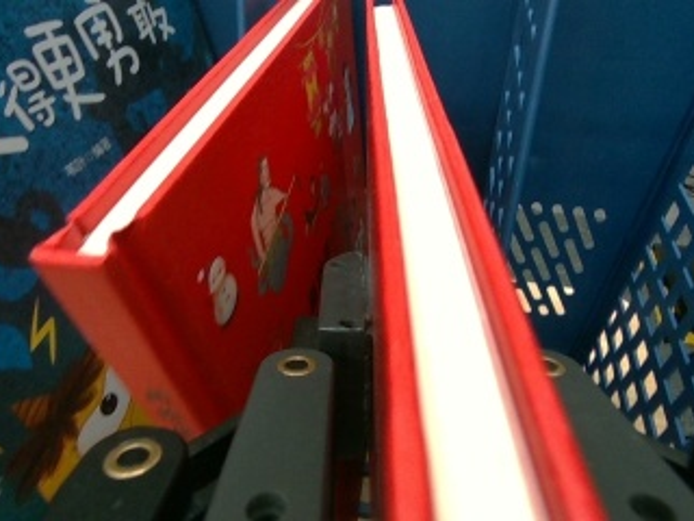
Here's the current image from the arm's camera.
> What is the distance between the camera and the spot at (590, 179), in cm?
Roughly 23 centimetres.
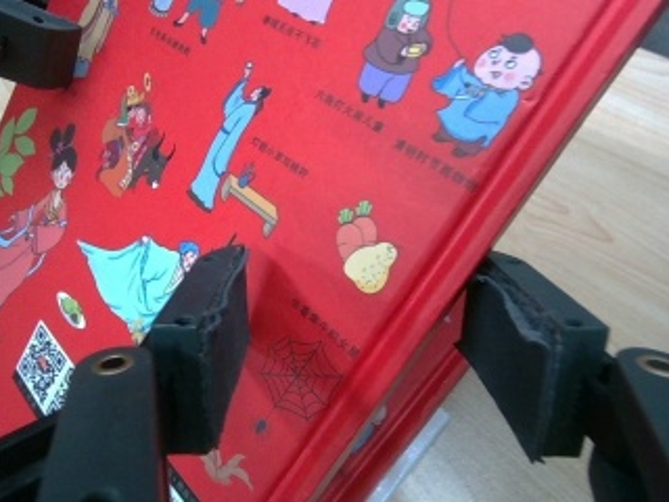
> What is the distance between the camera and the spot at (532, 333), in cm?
Roughly 7 centimetres.
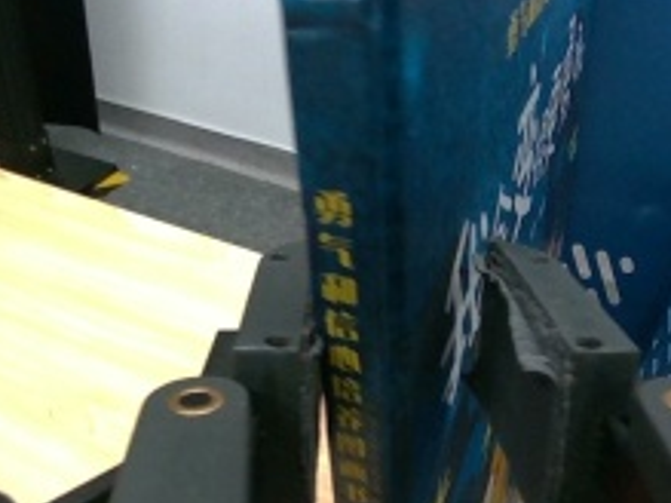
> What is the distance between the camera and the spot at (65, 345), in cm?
Roughly 42 centimetres.
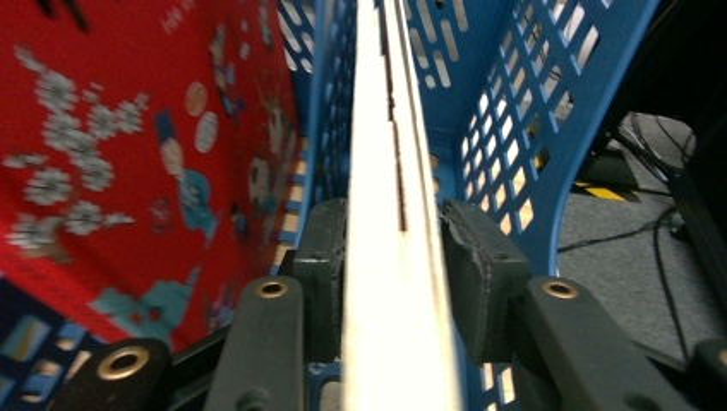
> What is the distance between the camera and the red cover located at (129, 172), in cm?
Roughly 9 centimetres.
